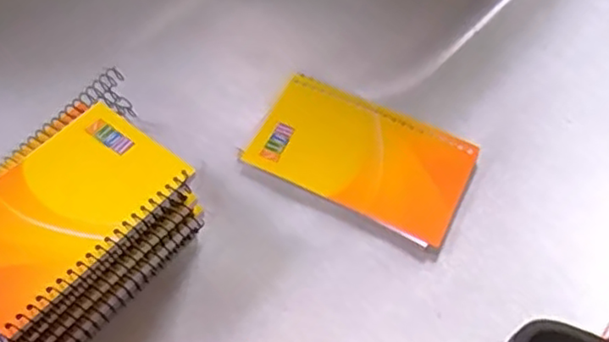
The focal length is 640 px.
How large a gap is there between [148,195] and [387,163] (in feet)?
0.520

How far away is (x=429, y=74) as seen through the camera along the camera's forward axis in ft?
1.598

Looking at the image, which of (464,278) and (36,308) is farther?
(464,278)

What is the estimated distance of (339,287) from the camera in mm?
384

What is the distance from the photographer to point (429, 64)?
1.590 ft

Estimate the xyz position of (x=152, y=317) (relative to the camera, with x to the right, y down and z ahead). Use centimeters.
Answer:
(-8.7, 8.5, 36.0)

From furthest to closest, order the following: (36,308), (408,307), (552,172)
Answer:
(552,172)
(408,307)
(36,308)

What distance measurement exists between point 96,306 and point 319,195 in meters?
0.154

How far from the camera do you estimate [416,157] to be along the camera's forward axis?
16.70 inches

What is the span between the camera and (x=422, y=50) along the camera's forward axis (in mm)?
471

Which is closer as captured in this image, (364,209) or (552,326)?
(552,326)

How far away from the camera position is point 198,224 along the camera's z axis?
1.241 feet

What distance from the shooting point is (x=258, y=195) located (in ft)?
1.339

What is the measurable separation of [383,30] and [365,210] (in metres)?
0.150

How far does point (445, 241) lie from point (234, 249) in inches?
4.99

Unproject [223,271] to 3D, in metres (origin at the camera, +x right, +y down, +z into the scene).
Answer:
(-0.049, 0.060, 0.380)

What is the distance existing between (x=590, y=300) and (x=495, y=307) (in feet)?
0.170

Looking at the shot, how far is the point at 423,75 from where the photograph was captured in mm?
484

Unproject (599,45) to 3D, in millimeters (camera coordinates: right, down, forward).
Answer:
(209, -91, 506)

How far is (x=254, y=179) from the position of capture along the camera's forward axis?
0.413 m

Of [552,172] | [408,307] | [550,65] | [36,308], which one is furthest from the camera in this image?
[550,65]

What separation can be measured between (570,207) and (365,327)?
0.498 feet

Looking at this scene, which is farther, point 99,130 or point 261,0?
point 261,0
